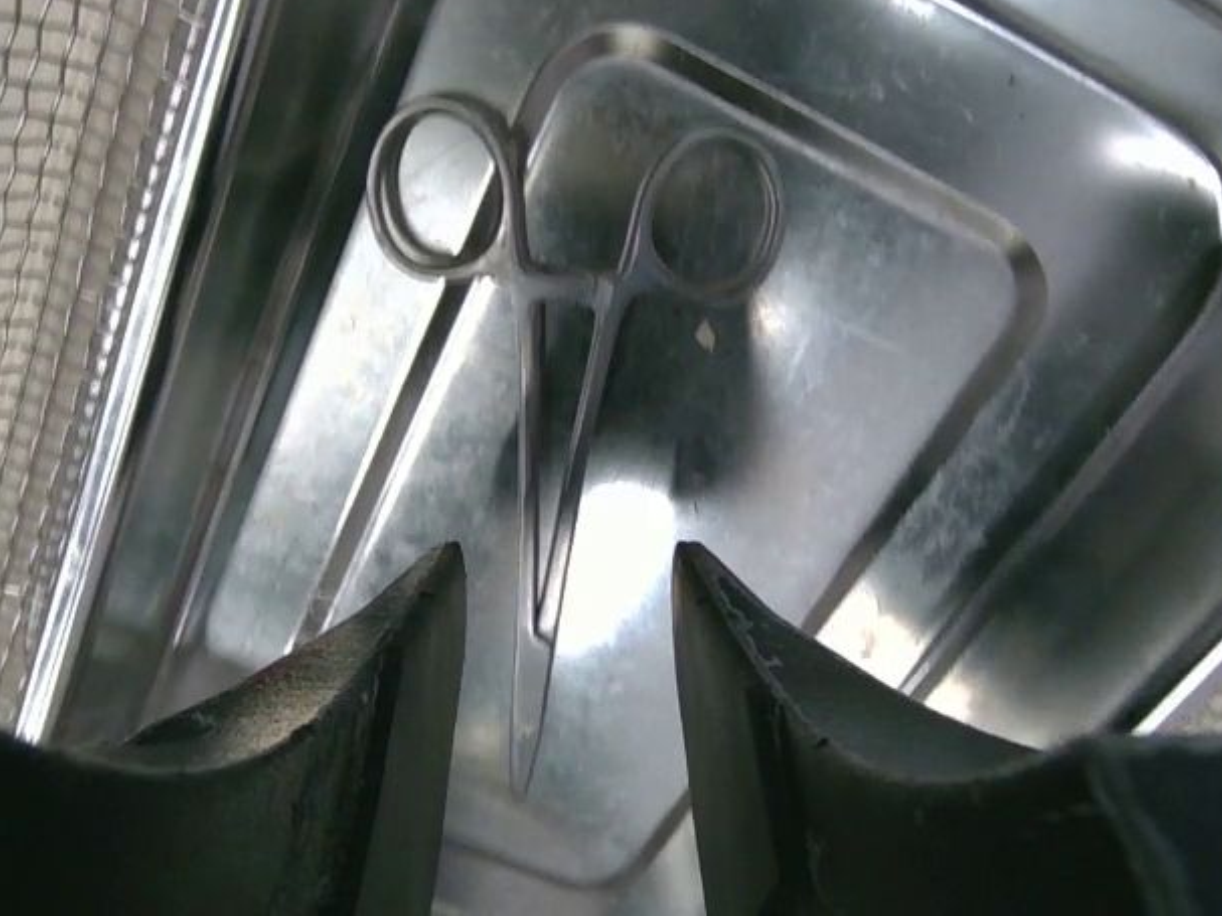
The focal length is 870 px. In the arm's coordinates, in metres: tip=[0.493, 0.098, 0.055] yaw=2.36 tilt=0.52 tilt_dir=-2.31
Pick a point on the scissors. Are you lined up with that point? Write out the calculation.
Scissors: at (494, 256)
Spot straight below the gripper: (574, 501)
Gap right in the image ≈ -0.015 m
Gap up in the image ≈ 0.047 m
Image right, in the arm's axes = (cos(yaw), sin(yaw)) = (cos(2.36), sin(2.36)) = (-0.710, 0.704)
Image up, in the arm's axes = (-sin(yaw), cos(yaw)) = (-0.704, -0.710)
Move = gap right * image right + gap up * image up = -0.015 * (-0.710, 0.704) + 0.047 * (-0.704, -0.710) = (-0.022, -0.044) m
New position = tip + move = (0.493, 0.098) + (-0.022, -0.044) = (0.471, 0.054) m
Length of the move = sqrt((-0.022)^2 + (-0.044)^2) = 0.049 m
Lined up (within 0.02 m)? 0.049 >= 0.02, so no
